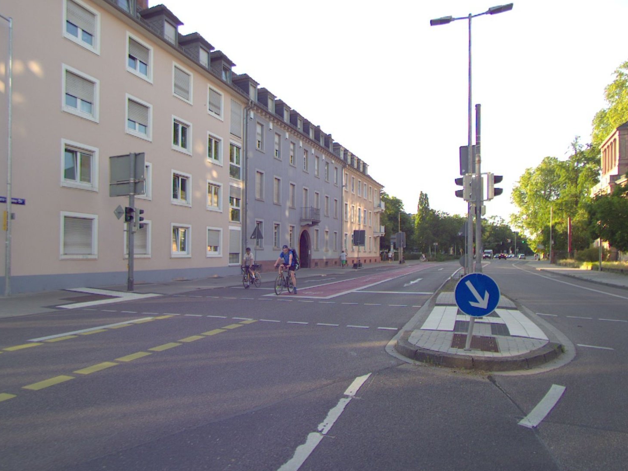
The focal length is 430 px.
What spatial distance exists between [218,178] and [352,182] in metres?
30.2

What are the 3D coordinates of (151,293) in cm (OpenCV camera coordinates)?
(-564, 192, 1426)

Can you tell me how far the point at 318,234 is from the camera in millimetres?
42247

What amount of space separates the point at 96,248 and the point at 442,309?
1348 centimetres

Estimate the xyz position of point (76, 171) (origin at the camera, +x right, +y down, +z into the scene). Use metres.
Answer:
(-9.26, -2.42, 15.92)

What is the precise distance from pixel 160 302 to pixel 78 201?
22.8 ft

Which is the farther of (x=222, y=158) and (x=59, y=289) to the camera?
(x=222, y=158)

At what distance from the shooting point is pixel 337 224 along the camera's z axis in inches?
1883

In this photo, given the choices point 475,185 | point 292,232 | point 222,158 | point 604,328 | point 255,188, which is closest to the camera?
point 604,328

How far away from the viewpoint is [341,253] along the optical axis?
43.0 m

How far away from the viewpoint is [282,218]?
34.3 m

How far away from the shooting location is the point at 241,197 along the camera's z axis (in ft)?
92.2

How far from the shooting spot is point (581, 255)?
1966 inches

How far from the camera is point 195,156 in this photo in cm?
2325

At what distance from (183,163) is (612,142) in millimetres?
63118

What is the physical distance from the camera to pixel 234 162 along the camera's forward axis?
27.6 m

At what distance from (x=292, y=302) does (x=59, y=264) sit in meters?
9.52

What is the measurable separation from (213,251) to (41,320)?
1620cm

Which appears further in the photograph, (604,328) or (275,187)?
(275,187)

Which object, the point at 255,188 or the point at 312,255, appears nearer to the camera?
the point at 255,188

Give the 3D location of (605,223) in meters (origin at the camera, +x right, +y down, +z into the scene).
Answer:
(19.51, -0.74, 30.52)

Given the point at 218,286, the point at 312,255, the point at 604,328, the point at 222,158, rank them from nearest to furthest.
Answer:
1. the point at 604,328
2. the point at 218,286
3. the point at 222,158
4. the point at 312,255

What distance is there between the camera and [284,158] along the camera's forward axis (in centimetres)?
3469
